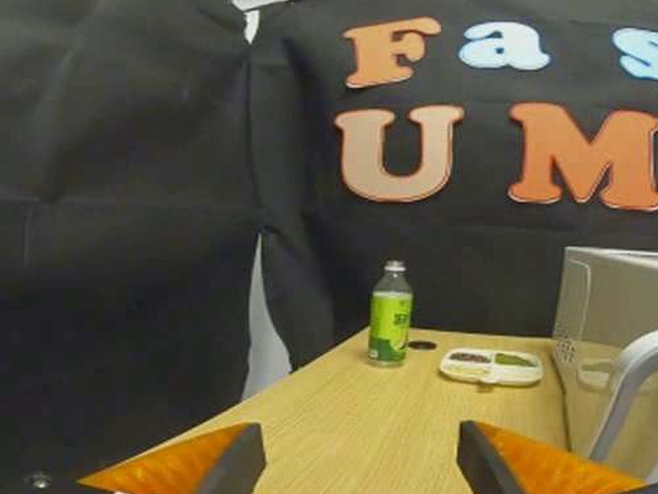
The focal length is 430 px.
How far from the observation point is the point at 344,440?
1.472 ft

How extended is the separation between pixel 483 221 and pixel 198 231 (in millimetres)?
729

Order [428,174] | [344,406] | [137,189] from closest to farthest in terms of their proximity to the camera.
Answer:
1. [344,406]
2. [137,189]
3. [428,174]

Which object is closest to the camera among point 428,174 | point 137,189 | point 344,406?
point 344,406

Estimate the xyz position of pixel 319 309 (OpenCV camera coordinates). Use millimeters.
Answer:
(-30, 220, 1292)

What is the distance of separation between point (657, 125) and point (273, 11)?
1344 millimetres

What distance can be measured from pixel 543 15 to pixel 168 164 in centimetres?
118.2

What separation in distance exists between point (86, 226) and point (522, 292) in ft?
3.354

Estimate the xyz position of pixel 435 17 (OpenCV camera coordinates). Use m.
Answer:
(0.316, -0.819, 1.103)

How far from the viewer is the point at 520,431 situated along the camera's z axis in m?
0.453

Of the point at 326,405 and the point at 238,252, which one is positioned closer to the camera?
the point at 326,405

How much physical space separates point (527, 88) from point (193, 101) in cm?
90.9

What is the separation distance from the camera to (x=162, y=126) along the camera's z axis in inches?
37.40

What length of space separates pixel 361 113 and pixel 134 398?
1047 millimetres

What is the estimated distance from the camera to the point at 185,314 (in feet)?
3.324

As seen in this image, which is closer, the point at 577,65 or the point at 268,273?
the point at 577,65

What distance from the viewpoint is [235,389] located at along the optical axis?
47.98 inches

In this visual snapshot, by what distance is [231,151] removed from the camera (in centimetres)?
119.3

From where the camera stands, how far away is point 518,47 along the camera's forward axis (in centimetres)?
99.7

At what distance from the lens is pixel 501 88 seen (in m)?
1.006

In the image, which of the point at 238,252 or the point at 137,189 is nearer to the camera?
the point at 137,189

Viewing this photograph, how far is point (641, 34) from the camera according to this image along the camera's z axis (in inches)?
32.98

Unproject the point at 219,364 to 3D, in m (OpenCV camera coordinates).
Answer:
(-0.322, 0.384, 1.150)
